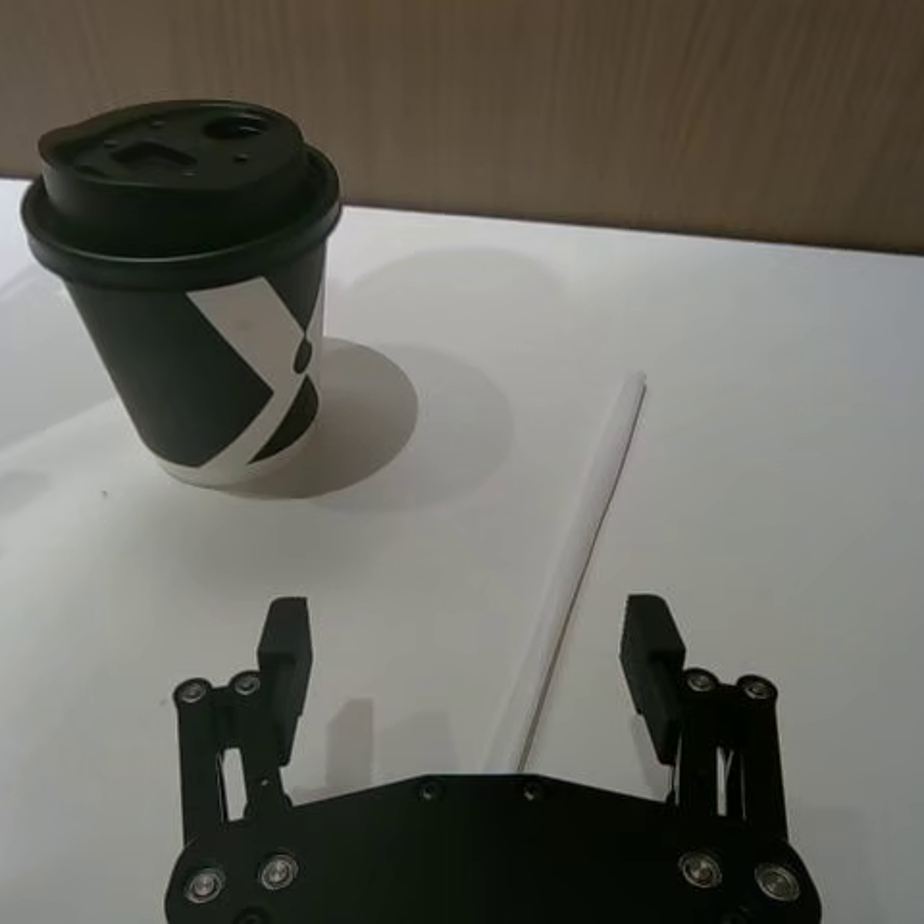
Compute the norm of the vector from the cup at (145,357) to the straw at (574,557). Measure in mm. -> approximately 137 mm
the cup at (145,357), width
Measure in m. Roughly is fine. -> approximately 0.08 m
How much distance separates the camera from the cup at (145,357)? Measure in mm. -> approximately 202 mm
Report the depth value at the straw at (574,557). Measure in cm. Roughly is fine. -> approximately 23 cm
